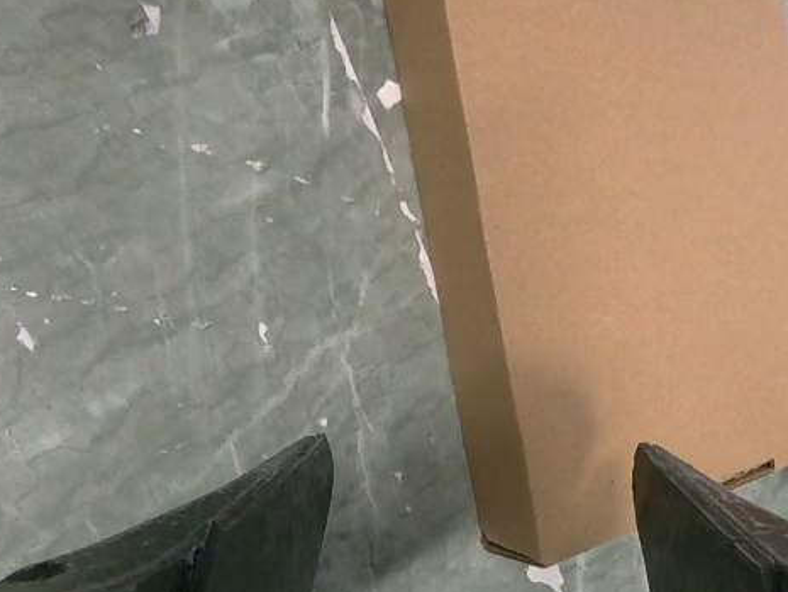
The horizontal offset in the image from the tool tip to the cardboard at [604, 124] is 2.8 cm right.
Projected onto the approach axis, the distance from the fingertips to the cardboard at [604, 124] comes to 8.2 cm.
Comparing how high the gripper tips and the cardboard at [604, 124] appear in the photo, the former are lower.
